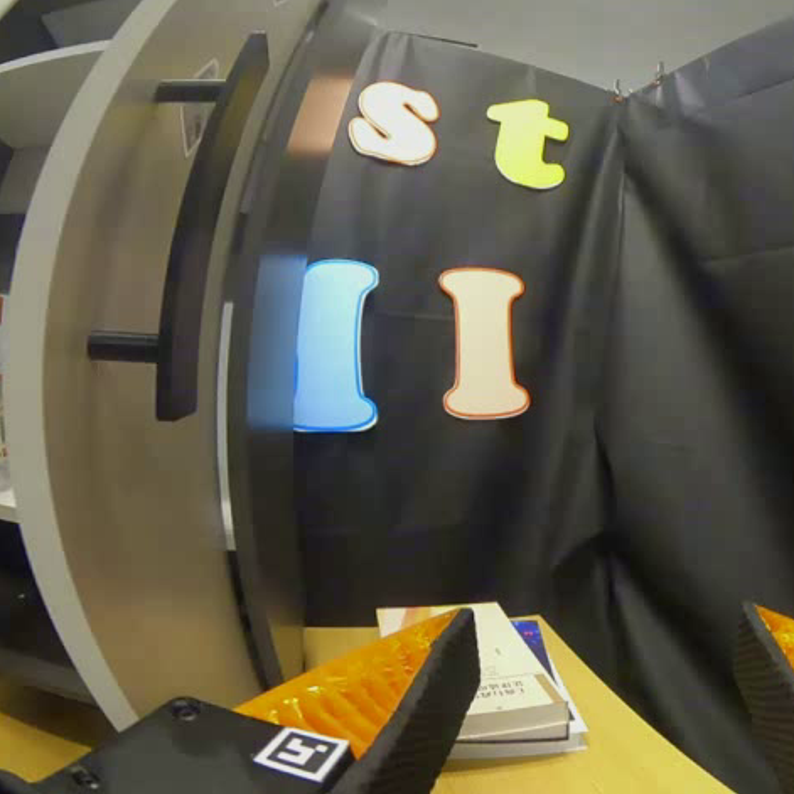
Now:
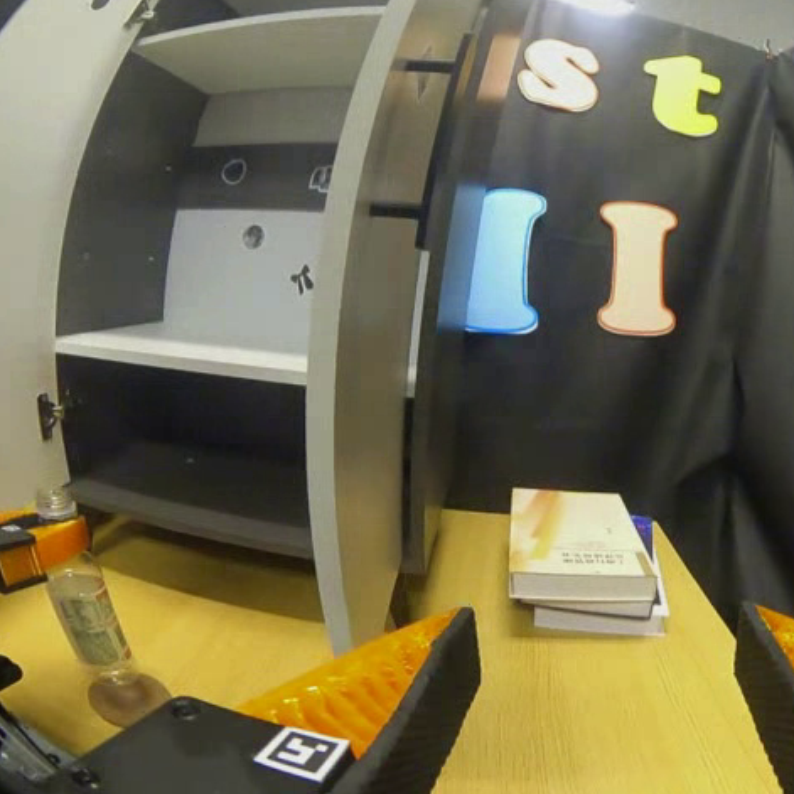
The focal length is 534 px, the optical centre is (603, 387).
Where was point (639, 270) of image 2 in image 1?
[485, 344]
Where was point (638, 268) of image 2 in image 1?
[483, 343]
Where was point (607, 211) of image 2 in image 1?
[446, 279]
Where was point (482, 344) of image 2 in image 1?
[317, 447]
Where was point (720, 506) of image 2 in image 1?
[602, 587]
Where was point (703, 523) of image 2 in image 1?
[588, 605]
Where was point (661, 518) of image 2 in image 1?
[543, 609]
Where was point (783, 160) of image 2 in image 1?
[635, 211]
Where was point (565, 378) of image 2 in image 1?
[414, 475]
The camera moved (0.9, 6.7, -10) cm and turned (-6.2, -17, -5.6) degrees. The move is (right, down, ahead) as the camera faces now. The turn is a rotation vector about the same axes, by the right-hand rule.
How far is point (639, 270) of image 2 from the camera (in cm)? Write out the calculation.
In image 1: (485, 344)
Lens distortion: too large to triangulate
Estimated depth: about 105.1 cm
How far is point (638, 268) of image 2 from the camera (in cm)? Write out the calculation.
In image 1: (483, 343)
Lens distortion: too large to triangulate
Estimated depth: about 104.9 cm
